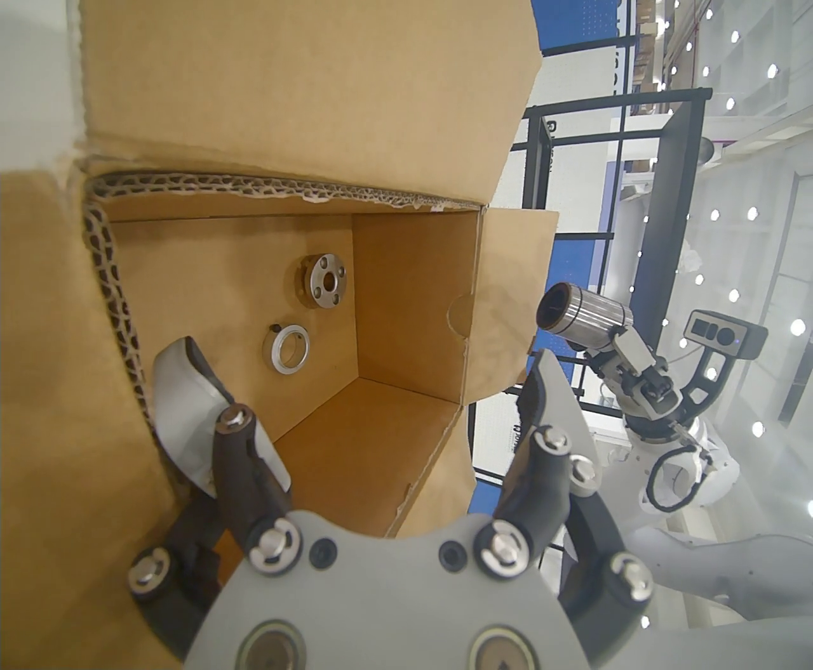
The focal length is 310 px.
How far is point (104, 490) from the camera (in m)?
0.064
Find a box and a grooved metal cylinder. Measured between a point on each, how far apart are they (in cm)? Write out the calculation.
Box: at (252, 138), depth: about 6.5 cm
Grooved metal cylinder: at (574, 313), depth: about 27.8 cm
Difference in the image plane: about 20.4 cm
Depth difference = 27.8 - 6.5 = 21.3 cm
Straight-line distance = sqrt(difference in the image plane^2 + depth difference^2) = sqrt(20.4^2 + 21.3^2) = 29.5 cm
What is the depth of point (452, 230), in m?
0.286
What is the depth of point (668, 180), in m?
0.718
